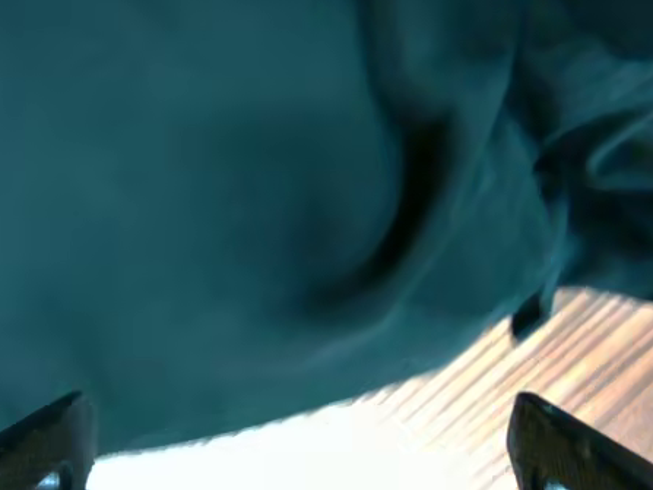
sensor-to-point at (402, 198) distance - 17.5 cm
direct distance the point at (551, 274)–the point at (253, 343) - 12.2 cm
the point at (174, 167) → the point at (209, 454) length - 11.8 cm
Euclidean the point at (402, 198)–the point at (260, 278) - 6.0 cm
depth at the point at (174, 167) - 15.9 cm
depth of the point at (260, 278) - 17.3 cm
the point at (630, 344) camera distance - 23.0 cm
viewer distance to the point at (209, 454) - 19.3 cm
